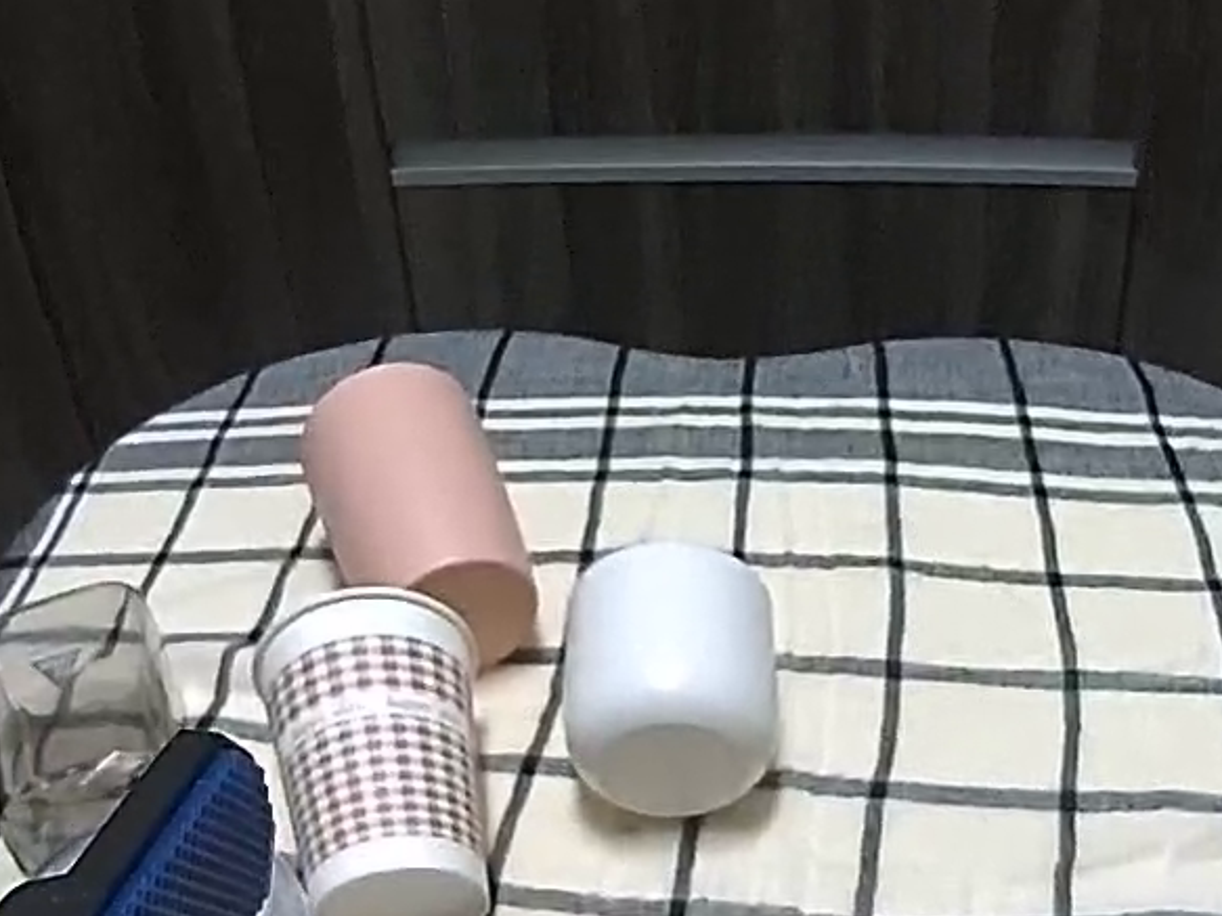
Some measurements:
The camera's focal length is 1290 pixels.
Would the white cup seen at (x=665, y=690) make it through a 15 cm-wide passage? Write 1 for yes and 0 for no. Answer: 1
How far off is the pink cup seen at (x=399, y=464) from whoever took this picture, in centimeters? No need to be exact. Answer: 45 cm.
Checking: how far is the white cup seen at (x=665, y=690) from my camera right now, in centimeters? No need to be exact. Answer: 37 cm.
